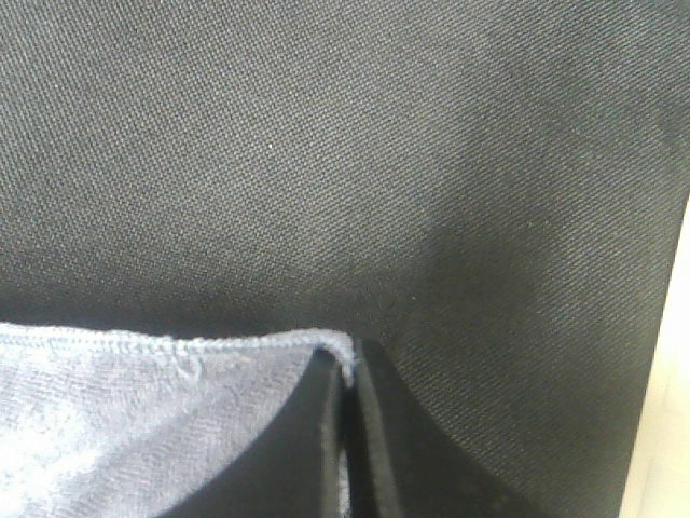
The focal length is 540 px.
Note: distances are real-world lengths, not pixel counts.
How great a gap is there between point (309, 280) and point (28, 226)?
93 mm

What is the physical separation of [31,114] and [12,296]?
6.0 cm

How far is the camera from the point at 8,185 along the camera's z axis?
0.18 meters

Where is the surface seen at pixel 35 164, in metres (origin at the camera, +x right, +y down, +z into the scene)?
(-0.102, -0.025, 0.179)

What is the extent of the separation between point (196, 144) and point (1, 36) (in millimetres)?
72

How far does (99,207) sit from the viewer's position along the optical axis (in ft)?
0.59

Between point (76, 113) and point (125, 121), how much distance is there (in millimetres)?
16

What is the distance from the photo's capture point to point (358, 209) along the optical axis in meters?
0.19

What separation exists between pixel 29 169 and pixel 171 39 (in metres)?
0.06

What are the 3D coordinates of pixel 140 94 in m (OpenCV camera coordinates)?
(-0.070, -0.050, 0.186)

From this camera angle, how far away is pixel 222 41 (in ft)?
0.63

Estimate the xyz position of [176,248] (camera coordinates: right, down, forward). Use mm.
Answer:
(-57, 3, 184)

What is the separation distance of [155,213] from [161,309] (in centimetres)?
3.3

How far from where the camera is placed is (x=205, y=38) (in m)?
0.19

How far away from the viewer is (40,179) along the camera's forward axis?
178 mm

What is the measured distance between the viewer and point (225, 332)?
0.19 metres

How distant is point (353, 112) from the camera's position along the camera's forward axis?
196 mm

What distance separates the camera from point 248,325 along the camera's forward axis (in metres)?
0.19
